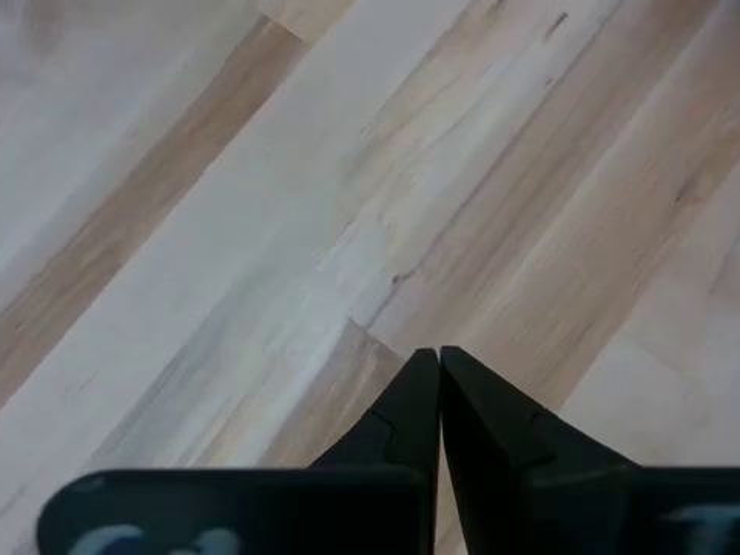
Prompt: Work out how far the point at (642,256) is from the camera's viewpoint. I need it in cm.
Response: 19.3 cm

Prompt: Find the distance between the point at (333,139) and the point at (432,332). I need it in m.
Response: 0.094 m

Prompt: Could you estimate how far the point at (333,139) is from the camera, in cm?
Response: 21.9 cm

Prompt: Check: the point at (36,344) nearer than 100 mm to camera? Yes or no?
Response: no

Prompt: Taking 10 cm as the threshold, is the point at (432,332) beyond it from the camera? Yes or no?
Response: yes

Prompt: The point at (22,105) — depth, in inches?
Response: 9.5 in

